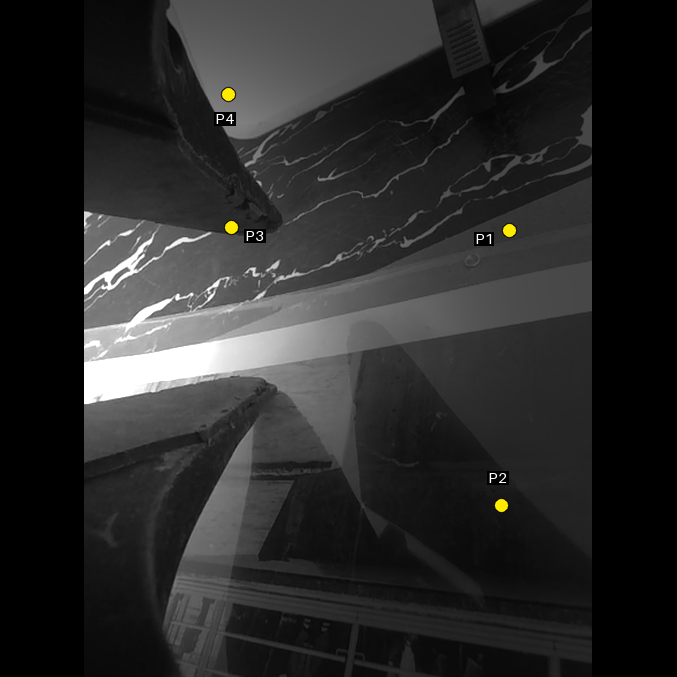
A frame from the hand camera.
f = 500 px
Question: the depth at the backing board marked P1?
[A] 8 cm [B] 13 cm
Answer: B

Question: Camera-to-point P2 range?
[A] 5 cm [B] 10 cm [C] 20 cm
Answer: B

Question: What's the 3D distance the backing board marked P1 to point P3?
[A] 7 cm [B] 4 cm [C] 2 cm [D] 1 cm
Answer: A

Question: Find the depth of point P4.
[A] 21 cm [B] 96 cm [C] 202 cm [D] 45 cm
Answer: A

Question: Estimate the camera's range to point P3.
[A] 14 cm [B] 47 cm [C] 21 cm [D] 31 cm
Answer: A

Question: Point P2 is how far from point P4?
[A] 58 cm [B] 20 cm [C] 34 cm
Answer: B

